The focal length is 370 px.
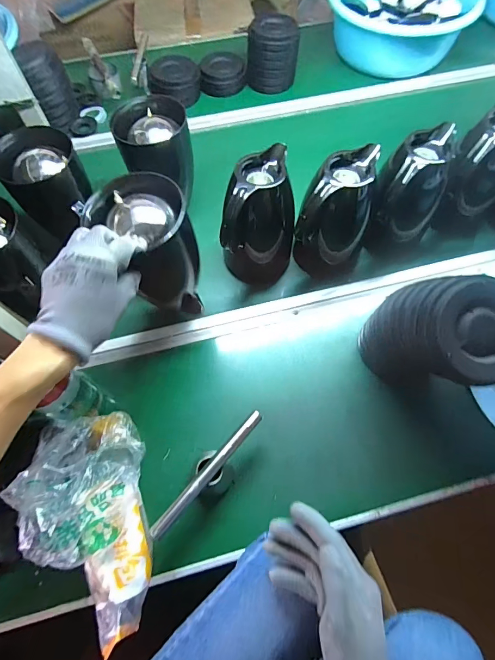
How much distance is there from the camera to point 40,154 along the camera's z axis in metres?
0.625

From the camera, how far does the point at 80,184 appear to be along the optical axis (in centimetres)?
62.9

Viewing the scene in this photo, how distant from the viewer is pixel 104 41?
149.3 cm

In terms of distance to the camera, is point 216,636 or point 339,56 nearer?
point 216,636

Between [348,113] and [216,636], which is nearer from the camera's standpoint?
[216,636]

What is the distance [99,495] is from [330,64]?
1.163 metres

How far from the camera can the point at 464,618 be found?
0.886 m

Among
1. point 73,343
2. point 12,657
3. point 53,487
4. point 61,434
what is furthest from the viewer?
point 12,657

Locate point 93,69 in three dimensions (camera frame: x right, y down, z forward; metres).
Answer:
(-0.388, -0.657, 0.923)

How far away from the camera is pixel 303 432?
0.581 metres

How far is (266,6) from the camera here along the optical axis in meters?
2.020

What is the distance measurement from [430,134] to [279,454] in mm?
572

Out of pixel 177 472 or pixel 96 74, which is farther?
pixel 96 74

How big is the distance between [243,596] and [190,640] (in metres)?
0.071

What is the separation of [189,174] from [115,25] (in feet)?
4.164

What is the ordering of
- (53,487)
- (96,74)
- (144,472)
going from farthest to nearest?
1. (96,74)
2. (144,472)
3. (53,487)

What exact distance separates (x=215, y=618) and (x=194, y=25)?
5.454ft

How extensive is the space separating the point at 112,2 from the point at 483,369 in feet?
5.964

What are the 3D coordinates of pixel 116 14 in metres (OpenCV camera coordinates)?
(-0.518, -1.244, 1.443)

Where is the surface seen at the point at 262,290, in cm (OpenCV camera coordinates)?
(3.1, -8.2, 75.2)

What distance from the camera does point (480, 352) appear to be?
40.4 cm

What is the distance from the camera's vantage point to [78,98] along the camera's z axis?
0.941 metres

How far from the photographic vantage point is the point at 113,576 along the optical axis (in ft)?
1.474
